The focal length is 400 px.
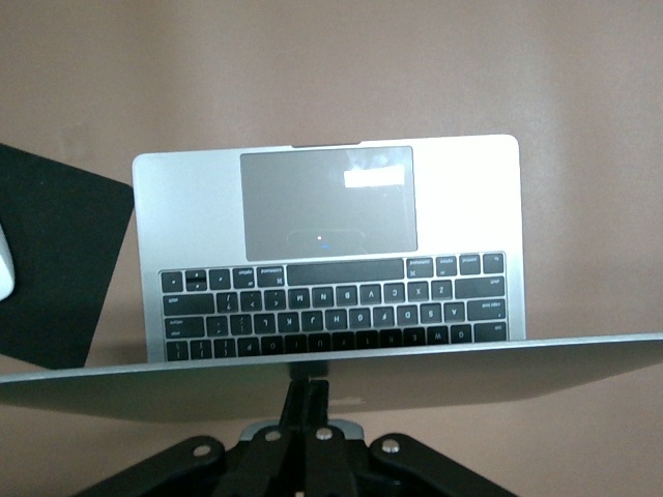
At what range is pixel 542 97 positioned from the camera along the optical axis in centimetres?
31.9

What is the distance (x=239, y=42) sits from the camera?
31.5 cm

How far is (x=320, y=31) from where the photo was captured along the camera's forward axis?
315 millimetres

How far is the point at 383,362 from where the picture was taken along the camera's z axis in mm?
151

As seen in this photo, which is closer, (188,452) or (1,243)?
(188,452)

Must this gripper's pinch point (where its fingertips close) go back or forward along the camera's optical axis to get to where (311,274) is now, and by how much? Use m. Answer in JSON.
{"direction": "forward", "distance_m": 0.149}

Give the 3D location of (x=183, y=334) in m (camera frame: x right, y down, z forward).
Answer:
(-0.118, 0.064, 0.314)

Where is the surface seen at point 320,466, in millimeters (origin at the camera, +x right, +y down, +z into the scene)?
(-3, 52, 97)

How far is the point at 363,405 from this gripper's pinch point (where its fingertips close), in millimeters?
166

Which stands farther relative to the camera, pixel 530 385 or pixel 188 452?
pixel 530 385

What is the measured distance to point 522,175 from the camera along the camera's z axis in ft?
1.050

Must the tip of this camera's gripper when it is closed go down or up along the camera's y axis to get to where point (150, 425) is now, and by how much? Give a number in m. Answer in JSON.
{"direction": "down", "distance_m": 0.077}

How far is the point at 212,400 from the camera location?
288 mm

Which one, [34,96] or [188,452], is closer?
[188,452]

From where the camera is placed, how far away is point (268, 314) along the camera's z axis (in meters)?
0.314

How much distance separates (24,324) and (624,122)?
50.9cm

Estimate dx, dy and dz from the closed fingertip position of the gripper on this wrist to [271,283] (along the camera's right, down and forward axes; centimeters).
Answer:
(-3.9, -3.9, 14.9)

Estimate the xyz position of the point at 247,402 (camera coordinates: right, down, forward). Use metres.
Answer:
(-0.065, 0.110, 0.296)

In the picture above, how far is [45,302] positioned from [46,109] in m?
0.154

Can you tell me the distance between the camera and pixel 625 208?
0.322 meters

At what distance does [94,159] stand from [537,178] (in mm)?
353

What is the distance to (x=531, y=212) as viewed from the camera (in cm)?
32.1

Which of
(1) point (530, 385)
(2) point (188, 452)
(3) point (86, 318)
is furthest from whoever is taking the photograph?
(3) point (86, 318)

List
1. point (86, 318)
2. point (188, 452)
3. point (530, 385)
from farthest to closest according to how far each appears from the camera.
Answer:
point (86, 318) > point (530, 385) > point (188, 452)

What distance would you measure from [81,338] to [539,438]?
382 mm

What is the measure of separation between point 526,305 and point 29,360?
40.4 cm

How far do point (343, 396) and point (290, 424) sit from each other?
18.2 cm
